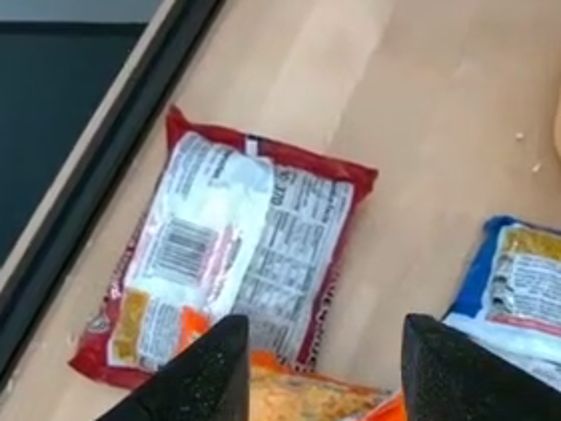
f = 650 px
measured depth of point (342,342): 33.7 centimeters
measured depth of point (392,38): 39.7 centimeters
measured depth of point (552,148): 36.7 centimeters
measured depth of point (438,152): 37.0 centimeters
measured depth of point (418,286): 34.5 centimeters
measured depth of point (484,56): 38.9 centimeters
